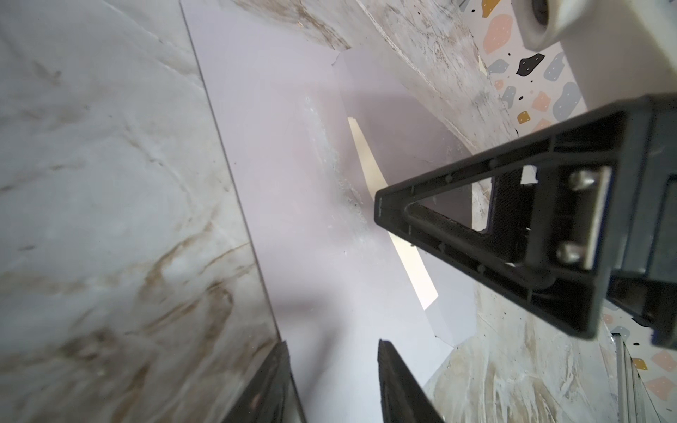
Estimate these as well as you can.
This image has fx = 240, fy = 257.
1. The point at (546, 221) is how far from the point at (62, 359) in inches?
6.0 inches
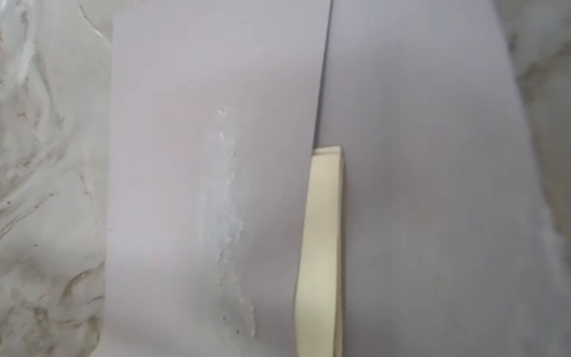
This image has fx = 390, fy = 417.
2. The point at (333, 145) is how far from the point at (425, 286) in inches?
1.8 inches
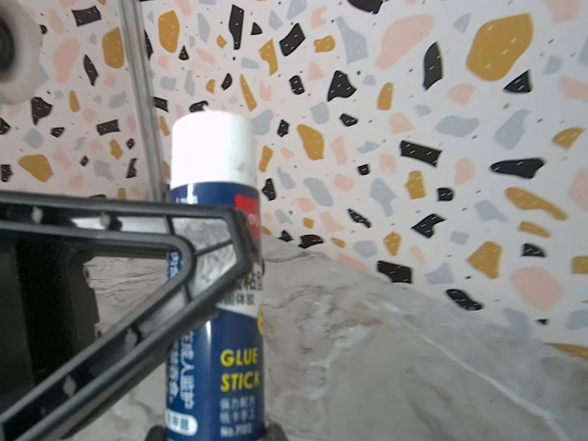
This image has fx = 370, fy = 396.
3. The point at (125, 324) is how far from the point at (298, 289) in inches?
21.6 inches
